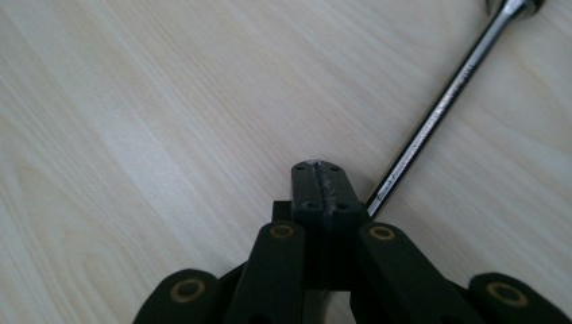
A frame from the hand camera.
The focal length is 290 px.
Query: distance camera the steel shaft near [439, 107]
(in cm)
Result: Approximately 10.7 centimeters.
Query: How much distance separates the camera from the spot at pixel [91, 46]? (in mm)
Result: I'd say 132 millimeters.
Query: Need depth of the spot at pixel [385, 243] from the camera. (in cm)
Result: Around 6.5 centimeters.
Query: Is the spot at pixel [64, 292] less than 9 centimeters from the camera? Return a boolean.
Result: False
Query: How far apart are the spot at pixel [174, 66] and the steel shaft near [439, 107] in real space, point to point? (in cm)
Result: The distance is about 10.7 centimeters.
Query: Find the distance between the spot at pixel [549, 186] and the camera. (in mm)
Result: 101 millimeters from the camera.
